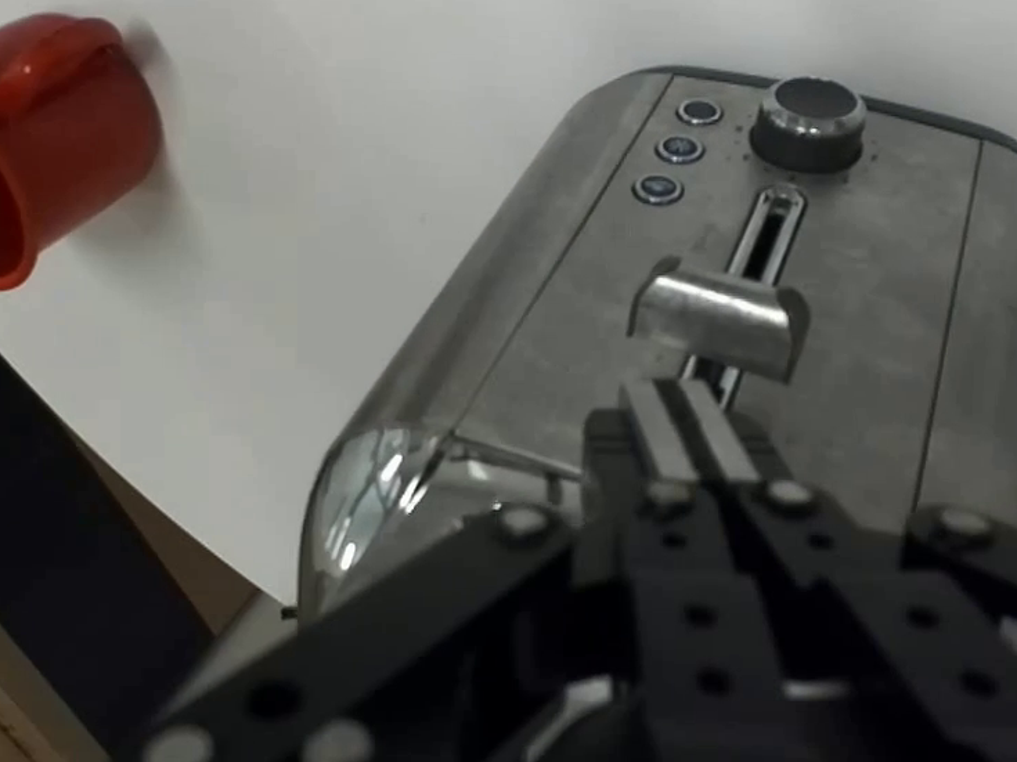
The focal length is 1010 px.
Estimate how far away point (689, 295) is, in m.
0.202
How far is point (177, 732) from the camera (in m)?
0.088
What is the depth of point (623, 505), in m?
0.132
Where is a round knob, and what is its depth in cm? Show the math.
Pixel: (807, 123)
Edges: (755, 117), (862, 133)
Size in the image = √((862 - 755)² + (133 - 117)²) = 108 px
Actual size ≈ 2.6 cm
Depth = focal length · actual size / size in the image = 1010 · 2.6 / 108 = 24.3 cm
